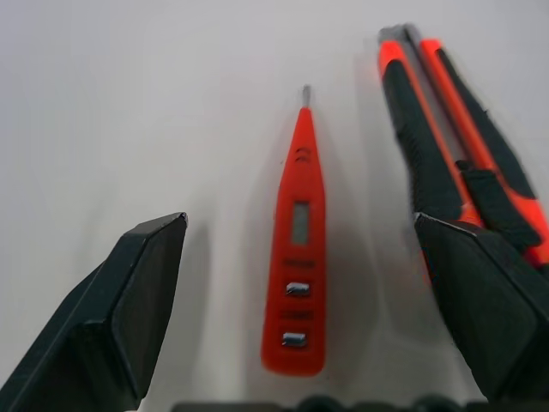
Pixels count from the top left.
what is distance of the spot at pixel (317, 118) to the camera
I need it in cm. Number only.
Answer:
13.9
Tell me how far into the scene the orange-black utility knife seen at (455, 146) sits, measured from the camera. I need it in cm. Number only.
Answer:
12.8
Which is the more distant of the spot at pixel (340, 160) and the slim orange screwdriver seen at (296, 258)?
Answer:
spot at pixel (340, 160)
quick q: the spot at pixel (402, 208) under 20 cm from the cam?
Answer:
yes
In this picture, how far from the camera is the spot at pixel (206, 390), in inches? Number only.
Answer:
3.6
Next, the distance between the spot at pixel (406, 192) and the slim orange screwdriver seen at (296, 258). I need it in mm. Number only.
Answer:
50
